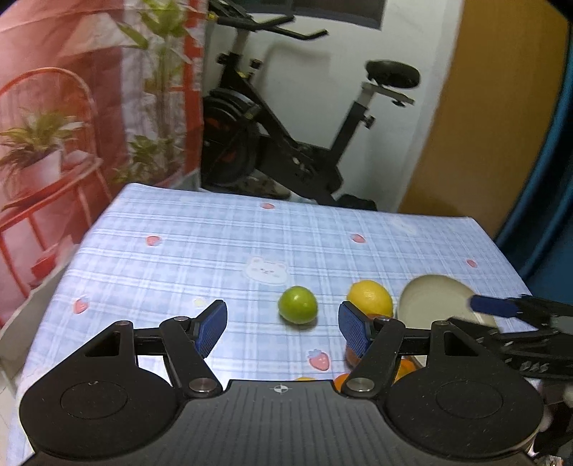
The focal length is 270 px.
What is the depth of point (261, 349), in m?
0.290
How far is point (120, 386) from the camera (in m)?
0.050
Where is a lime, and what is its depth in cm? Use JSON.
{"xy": [297, 305], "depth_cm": 30.1}
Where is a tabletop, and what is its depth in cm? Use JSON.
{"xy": [215, 251], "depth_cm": 39.8}
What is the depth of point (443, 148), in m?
0.562
